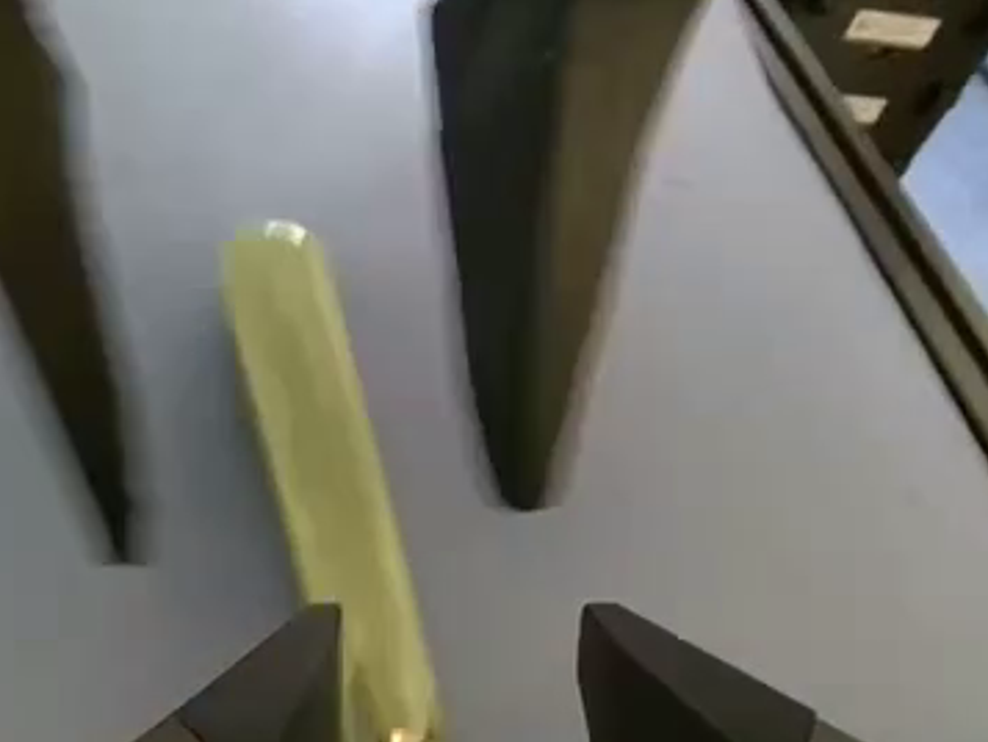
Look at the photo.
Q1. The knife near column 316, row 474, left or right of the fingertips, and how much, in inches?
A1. 0.7 in to the left, roughly.

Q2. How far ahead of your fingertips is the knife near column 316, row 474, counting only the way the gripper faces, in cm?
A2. About 2.9 cm, forward only.

